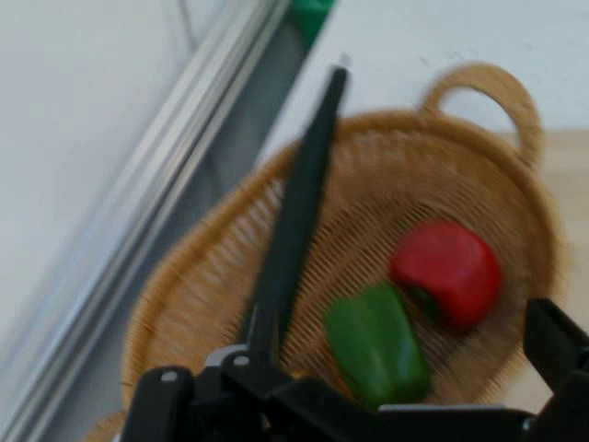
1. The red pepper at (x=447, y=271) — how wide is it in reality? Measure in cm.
5.9cm
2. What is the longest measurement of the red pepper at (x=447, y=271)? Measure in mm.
83mm
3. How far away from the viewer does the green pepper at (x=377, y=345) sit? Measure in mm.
407mm
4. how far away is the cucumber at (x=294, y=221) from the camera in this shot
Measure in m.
0.479m
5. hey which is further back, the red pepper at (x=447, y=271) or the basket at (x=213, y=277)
the basket
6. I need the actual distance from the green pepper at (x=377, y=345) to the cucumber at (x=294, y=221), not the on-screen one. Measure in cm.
13.1cm
